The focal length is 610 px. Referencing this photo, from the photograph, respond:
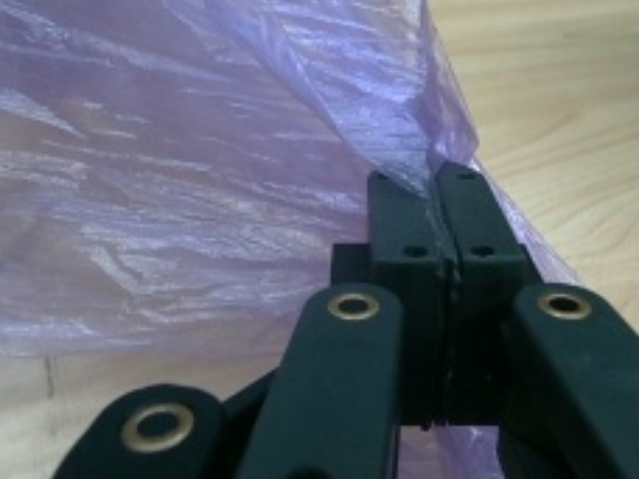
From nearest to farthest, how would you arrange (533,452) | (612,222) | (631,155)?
1. (533,452)
2. (612,222)
3. (631,155)

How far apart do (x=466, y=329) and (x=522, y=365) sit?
1.3 centimetres

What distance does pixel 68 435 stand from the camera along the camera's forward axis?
162mm

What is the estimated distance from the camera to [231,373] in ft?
0.576

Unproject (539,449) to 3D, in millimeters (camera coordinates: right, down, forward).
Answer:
(27, 26, 75)

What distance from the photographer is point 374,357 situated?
0.066m

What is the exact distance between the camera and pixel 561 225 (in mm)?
225

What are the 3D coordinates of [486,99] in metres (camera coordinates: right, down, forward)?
(0.078, -0.065, 0.275)

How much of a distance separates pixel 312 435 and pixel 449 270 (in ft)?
0.123

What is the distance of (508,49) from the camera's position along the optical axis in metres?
0.307

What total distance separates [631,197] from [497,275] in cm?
19.0

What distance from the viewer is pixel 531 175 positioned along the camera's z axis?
24.3 centimetres

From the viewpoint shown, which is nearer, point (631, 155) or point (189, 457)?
point (189, 457)

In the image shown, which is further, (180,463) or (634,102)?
(634,102)

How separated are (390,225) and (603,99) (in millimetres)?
241

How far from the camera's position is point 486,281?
3.25 inches

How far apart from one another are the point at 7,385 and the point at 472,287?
0.448ft

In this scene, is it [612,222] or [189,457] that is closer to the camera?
[189,457]

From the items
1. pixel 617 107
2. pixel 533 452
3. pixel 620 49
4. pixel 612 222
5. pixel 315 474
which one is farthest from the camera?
pixel 620 49

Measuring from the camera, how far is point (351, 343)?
69 mm

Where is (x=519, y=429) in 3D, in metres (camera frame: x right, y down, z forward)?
(0.026, 0.025, 0.078)

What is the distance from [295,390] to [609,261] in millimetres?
188

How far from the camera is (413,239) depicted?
0.290 ft
